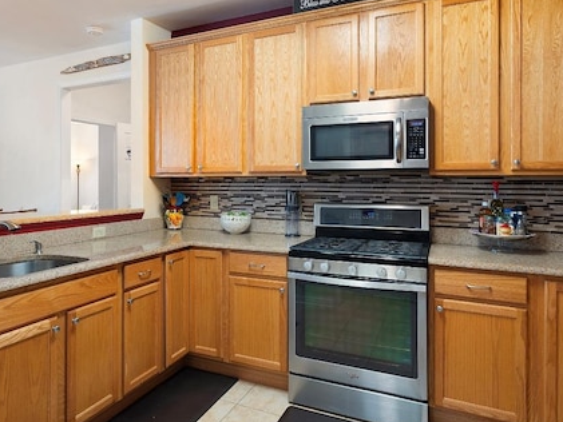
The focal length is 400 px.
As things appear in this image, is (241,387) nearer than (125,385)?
No

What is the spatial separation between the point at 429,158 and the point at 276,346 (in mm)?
1397

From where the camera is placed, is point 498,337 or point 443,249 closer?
point 498,337

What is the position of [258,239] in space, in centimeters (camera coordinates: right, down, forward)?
(-16, 19, 271)

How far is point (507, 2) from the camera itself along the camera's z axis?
2.17 metres

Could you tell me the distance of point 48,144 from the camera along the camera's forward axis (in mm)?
3931

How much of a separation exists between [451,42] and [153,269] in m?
2.11

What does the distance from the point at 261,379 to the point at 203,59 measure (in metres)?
2.22

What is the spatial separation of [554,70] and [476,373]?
5.07ft

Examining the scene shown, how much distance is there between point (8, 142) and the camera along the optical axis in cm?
419

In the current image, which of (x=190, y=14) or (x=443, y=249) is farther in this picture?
(x=190, y=14)

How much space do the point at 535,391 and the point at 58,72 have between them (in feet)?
14.7

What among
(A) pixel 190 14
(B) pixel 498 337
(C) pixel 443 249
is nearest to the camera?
(B) pixel 498 337

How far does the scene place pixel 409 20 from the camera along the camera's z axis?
233 cm

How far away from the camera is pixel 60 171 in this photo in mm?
3911

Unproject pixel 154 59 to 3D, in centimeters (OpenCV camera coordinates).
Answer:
(-99, -118, 300)

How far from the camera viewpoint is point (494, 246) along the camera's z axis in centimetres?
246

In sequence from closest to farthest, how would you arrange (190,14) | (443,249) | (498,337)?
1. (498,337)
2. (443,249)
3. (190,14)

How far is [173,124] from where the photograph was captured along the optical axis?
116 inches

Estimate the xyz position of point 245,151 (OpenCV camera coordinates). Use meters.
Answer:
(-0.26, -0.42, 2.78)

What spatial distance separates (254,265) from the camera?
2472 mm

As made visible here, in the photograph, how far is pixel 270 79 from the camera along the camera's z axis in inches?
105

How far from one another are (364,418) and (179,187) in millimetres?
2150
